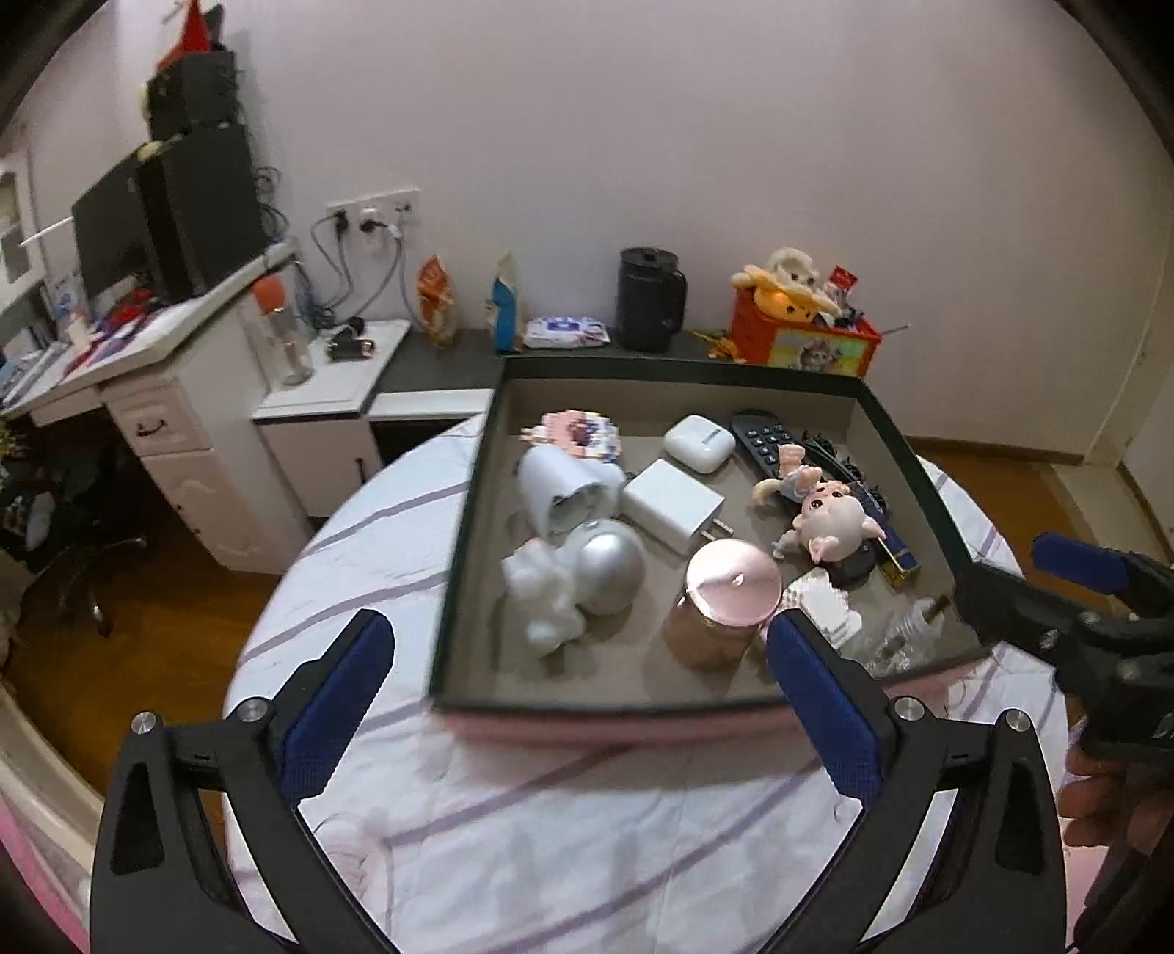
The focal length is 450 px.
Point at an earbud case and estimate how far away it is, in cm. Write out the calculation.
Position in the image: (698, 441)
Edges: (671, 427), (726, 461)
Apparent span = √((726 − 671)² + (461 − 427)²) = 65 px
Physical span ≈ 4.4 cm
Depth = focal length × physical span ÷ apparent span = 450 × 4.4 ÷ 65 = 30.5 cm
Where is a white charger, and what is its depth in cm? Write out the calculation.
Position in the image: (672, 507)
Edges: (657, 539), (698, 481)
Apparent span = √((698 − 657)² + (539 − 481)²) = 71 px
Physical span ≈ 4.3 cm
Depth = focal length × physical span ÷ apparent span = 450 × 4.3 ÷ 71 = 27.3 cm
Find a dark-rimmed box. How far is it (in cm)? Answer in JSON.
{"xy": [470, 529], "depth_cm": 22.1}
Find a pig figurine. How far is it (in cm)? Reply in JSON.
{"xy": [826, 518], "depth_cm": 21.4}
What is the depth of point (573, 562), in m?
0.198
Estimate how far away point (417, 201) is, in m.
0.871
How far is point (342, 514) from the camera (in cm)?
28.1
